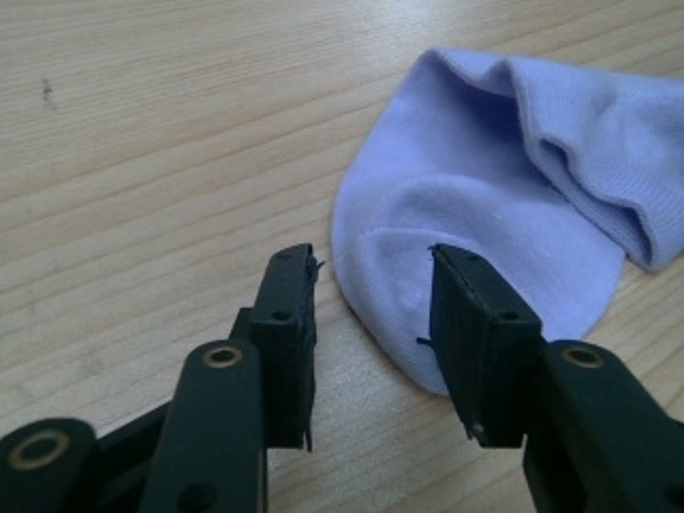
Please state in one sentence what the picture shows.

The picture shows a black two-fingered gripper positioned over a lavender sock on a wooden surface.

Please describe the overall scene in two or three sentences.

A lavender sock lies on a light wooden surface with visible grain, with one end of it folded over. Two black gripper fingers extend into view from the bottom of the image, and the right-hand finger overlaps the sock in the view.

Pixel (665,208) is how far from the camera? No need to be exact.

about 5 inches

Where along the depth axis is pixel (48,103), counting from the camera? No need to be exact.

about 6 inches

quick check: the sock near (503,201) or pixel (486,133) closer to cam?

the sock near (503,201)

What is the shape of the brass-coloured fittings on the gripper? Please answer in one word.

Round

depth of pixel (620,216)
No need to be exact.

about 5 inches

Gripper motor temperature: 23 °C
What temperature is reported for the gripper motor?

The reported gripper motor temperature is 23 °C.

